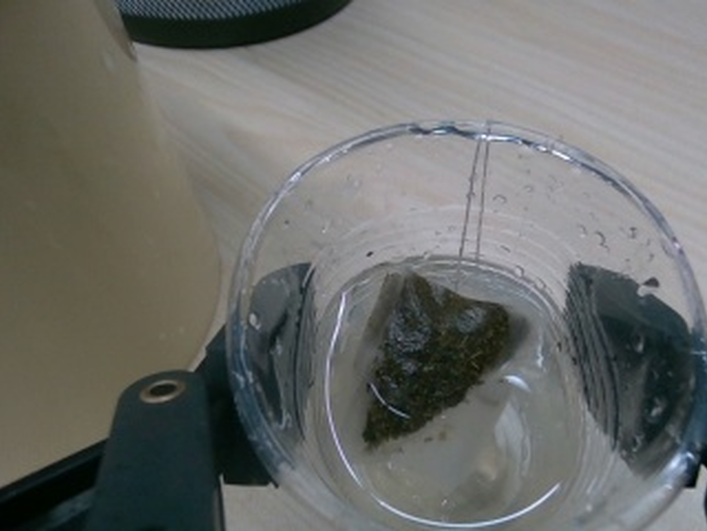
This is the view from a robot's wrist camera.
Question: Is it the case that pixel (356,98) lies farther from the camera than pixel (69,494)?
(1) Yes
(2) No
Answer: 1

Question: Is the camera more than 700 millimeters away from pixel (564,58)?
(1) No
(2) Yes
Answer: 1

Question: Could you figure out which of pixel (345,89) and pixel (51,403) is farther away?
(1) pixel (51,403)
(2) pixel (345,89)
Answer: 2

Question: Determine whether pixel (677,142) is located at a distance greater than 100 millimeters from the camera.
(1) Yes
(2) No
Answer: 1

